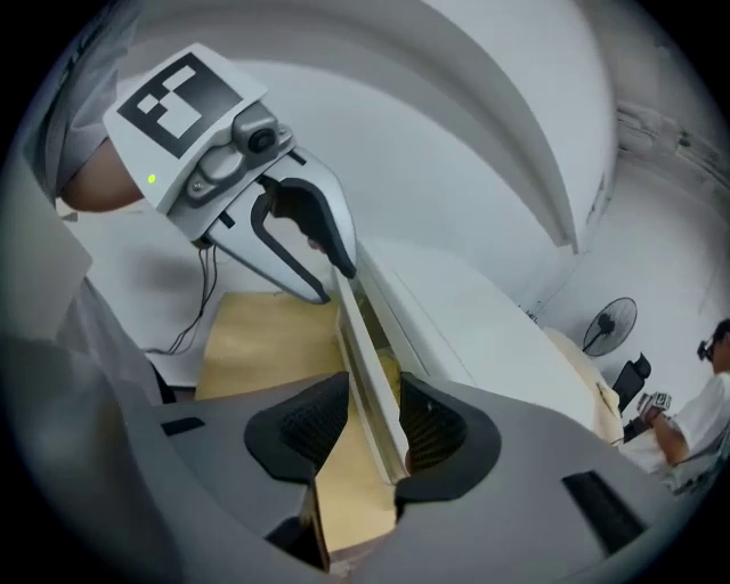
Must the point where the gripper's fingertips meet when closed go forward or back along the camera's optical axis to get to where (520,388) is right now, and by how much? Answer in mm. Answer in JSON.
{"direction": "forward", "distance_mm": 23}

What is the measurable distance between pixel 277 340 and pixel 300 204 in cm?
35.5

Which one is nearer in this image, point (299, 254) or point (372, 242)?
point (372, 242)

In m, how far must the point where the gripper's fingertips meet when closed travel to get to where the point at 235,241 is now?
0.116

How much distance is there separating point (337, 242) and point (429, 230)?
20.10 inches

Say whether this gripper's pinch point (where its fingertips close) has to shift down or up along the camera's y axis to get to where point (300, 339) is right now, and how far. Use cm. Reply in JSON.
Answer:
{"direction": "down", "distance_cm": 6.9}

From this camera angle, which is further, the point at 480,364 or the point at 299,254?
the point at 299,254

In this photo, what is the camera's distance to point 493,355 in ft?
0.457

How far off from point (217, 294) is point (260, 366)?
29.7 centimetres

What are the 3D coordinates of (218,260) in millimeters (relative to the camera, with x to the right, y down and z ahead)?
(-411, -80, 371)

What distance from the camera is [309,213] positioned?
134 millimetres

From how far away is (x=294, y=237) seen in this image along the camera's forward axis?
421 millimetres

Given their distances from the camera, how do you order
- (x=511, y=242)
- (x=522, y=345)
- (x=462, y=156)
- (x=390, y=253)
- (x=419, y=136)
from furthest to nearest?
1. (x=511, y=242)
2. (x=462, y=156)
3. (x=419, y=136)
4. (x=390, y=253)
5. (x=522, y=345)

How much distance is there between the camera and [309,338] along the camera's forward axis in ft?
1.353

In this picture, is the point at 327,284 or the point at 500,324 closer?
the point at 500,324

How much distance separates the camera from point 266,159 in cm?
8.6

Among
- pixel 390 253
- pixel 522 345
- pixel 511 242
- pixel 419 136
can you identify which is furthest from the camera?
pixel 511 242

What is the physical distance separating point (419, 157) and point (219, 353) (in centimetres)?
69.3

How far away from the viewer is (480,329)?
0.551 feet

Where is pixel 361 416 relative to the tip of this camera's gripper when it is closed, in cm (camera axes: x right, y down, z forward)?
(-1.2, 18.8, 17.7)

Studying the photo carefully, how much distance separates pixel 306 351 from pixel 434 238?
0.543m

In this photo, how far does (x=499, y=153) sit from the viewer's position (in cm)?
43.6

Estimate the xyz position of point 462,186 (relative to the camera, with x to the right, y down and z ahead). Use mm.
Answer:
(305, -348, 485)

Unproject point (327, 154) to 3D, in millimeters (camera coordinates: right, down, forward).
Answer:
(-97, -307, 323)

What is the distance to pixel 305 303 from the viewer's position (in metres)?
0.502

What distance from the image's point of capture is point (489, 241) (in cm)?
70.9

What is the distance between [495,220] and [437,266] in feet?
2.064
